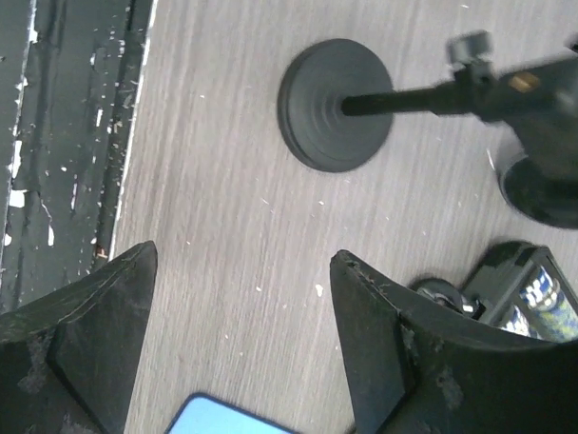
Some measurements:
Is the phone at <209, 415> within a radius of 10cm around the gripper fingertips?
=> No.
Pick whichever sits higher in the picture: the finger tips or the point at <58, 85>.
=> The point at <58, 85>.
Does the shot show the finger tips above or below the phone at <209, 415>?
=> Above.
